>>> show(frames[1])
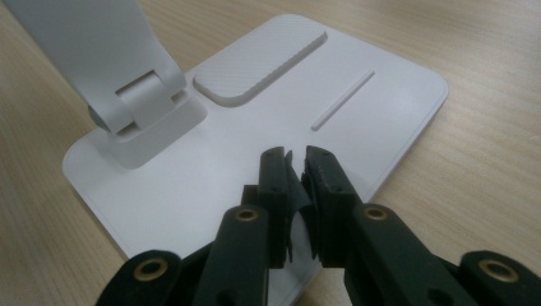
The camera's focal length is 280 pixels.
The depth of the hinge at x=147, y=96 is 11.3 cm.
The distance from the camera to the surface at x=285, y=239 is 7.4 cm.
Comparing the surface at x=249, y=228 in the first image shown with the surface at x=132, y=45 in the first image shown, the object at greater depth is the surface at x=132, y=45 in the first image shown.
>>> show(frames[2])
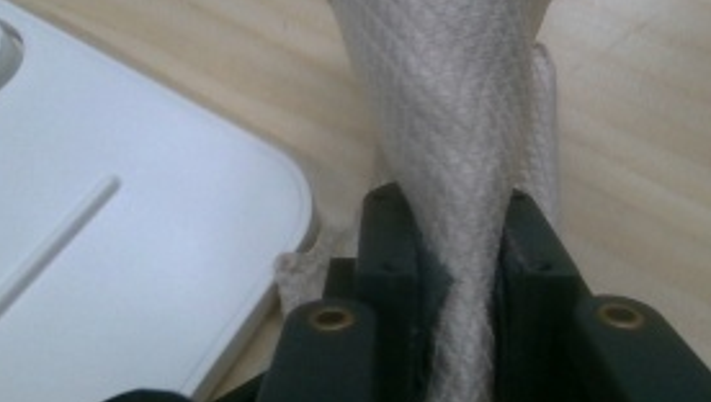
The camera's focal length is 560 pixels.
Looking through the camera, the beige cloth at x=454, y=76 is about 8.0 cm away.
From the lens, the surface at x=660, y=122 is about 13.6 cm away.
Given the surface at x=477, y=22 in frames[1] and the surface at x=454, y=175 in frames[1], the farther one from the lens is the surface at x=477, y=22 in frames[1].
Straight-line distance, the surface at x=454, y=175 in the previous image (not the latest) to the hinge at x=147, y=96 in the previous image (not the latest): 14.2 cm.
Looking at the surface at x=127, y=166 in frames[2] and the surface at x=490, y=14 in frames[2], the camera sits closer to the surface at x=490, y=14 in frames[2].
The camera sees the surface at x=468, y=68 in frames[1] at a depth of 17.8 cm.
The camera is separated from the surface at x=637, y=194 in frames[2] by 12.7 cm.
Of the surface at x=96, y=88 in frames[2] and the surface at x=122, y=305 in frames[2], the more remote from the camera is the surface at x=96, y=88 in frames[2].
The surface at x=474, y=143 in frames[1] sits 14.0 cm from the camera.
